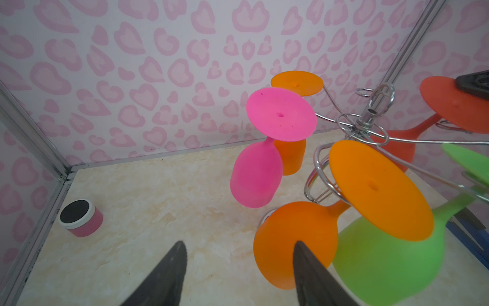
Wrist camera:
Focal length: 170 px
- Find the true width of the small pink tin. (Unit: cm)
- 8.0 cm.
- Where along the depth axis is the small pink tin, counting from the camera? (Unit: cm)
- 37.3 cm.
